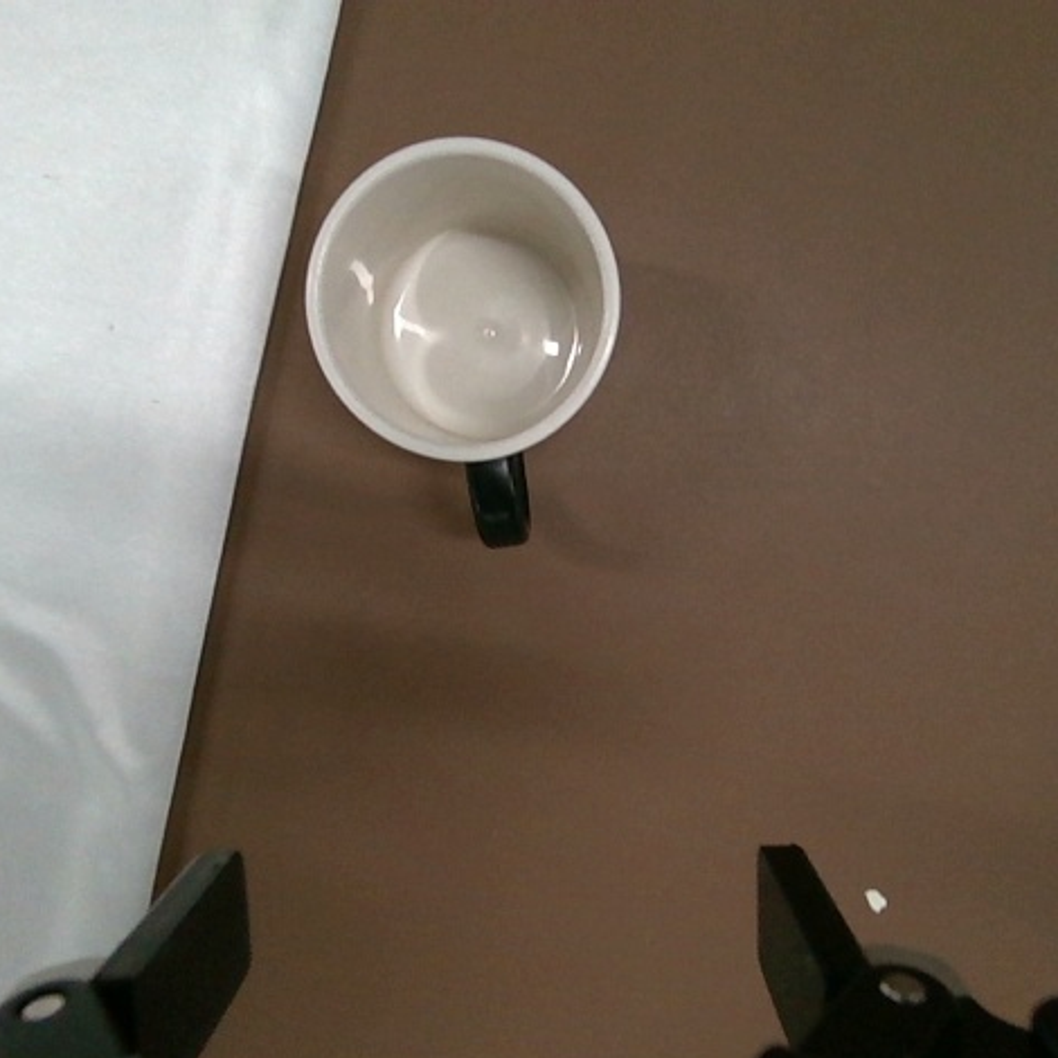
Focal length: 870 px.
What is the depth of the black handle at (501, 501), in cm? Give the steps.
Real size ≈ 1.9 cm
Opposite edges: (474, 506), (527, 497)
Size in the image = sqrt((527 - 474)^2 + (506 - 497)^2) = 54 px
Distance = focal length * real size / size in the image = 870 * 1.9 / 54 = 30.6 cm
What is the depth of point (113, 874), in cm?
37.5
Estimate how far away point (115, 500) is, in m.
0.356
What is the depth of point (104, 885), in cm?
37.6
